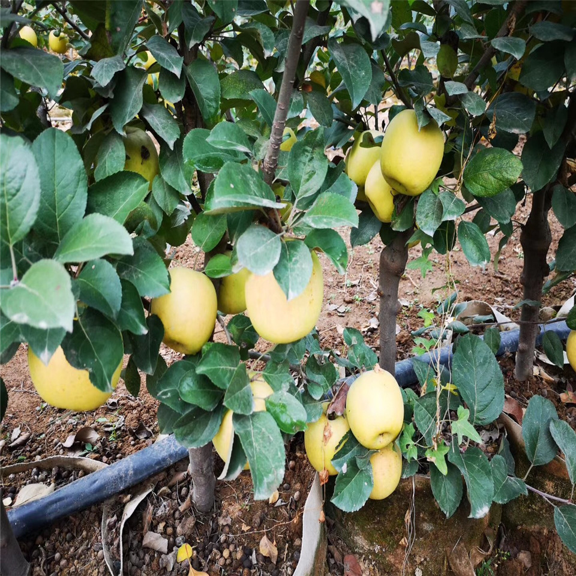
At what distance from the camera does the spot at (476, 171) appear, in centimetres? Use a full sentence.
Relative to the camera, the spot at (476, 171) sits at a depth of 76.1 centimeters.
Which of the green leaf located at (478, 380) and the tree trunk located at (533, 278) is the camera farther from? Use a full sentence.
Ranking the green leaf located at (478, 380) and the tree trunk located at (533, 278) by depth, the farther comes out as the tree trunk.
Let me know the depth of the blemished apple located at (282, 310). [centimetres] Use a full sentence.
The distance between the lens and the blemished apple located at (282, 310) is 62.6 centimeters.
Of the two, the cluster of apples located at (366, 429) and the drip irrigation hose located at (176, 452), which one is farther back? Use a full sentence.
Given the cluster of apples located at (366, 429) and the drip irrigation hose located at (176, 452), the farther one from the lens is the drip irrigation hose.
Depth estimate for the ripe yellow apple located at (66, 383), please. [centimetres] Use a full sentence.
The depth of the ripe yellow apple located at (66, 383) is 62.1 centimeters.
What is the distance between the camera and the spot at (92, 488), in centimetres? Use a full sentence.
The spot at (92, 488) is at a depth of 92.5 centimeters.
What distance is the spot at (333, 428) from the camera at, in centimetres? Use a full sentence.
The camera sees the spot at (333, 428) at a depth of 83.2 centimeters.
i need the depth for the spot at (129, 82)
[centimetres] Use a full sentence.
The camera depth at the spot at (129, 82) is 67.9 centimeters.
